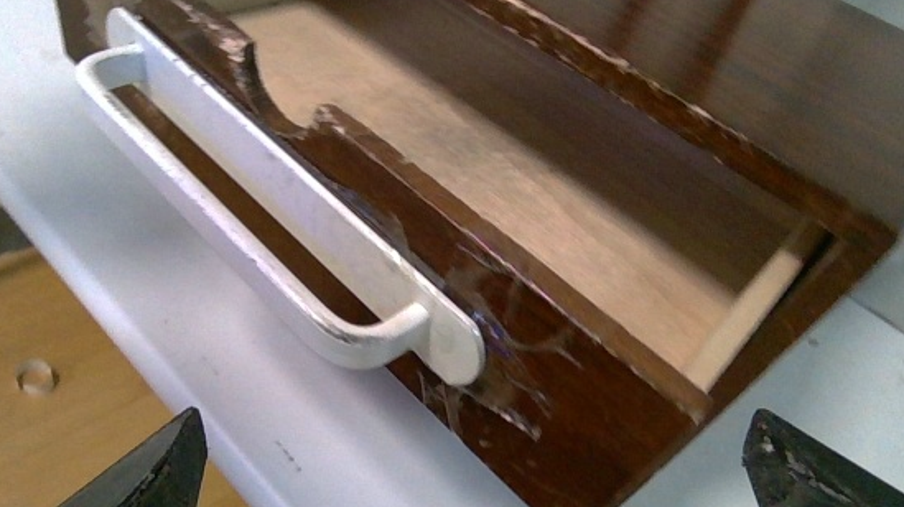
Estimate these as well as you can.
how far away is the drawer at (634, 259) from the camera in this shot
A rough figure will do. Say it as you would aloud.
thirty centimetres
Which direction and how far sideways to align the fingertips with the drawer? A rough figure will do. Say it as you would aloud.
nine centimetres right
